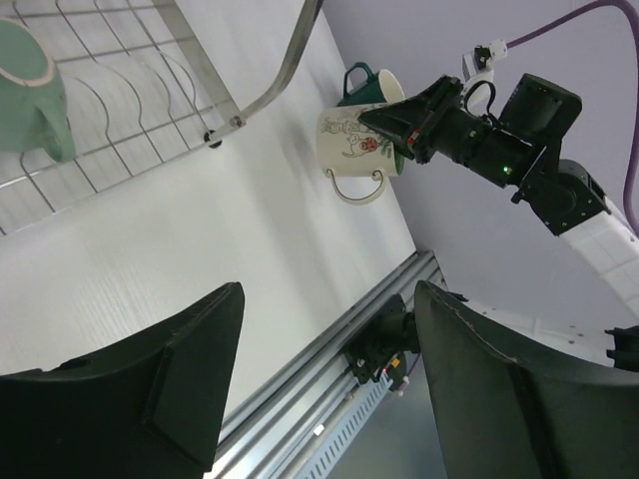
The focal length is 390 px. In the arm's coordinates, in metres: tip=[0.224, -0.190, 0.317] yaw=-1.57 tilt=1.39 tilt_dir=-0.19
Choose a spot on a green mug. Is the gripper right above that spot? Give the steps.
Green mug: at (34, 124)
Going straight down, the gripper lands at: (82, 362)
Offset right in the image ≈ -0.097 m
Offset up in the image ≈ 0.150 m
Image right, in the arm's axes = (cos(yaw), sin(yaw)) = (cos(-1.57), sin(-1.57)) = (0.001, -1.000)
Image up, in the arm's axes = (-sin(yaw), cos(yaw)) = (1.000, 0.001)
Move = offset right * image right + offset up * image up = -0.097 * (0.001, -1.000) + 0.150 * (1.000, 0.001) = (0.150, 0.097) m
Target = tip + move = (0.224, -0.190) + (0.150, 0.097) = (0.374, -0.093) m
Length of the move = sqrt(0.150^2 + 0.097^2) = 0.179 m
Lined up (within 0.02 m)? 0.179 >= 0.02, so no
